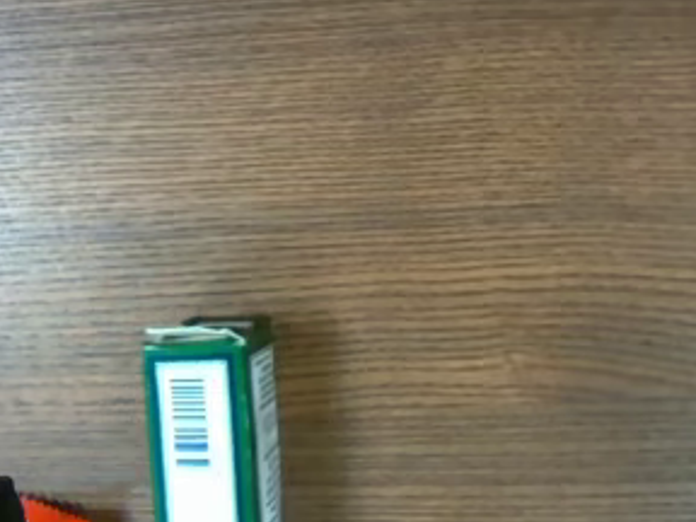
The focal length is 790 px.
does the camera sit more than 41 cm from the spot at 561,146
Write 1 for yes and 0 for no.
0
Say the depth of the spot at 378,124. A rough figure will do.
0.21 m
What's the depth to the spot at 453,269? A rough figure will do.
0.21 m
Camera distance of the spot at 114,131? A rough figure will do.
0.22 m
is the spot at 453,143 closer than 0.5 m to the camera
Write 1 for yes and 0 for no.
1
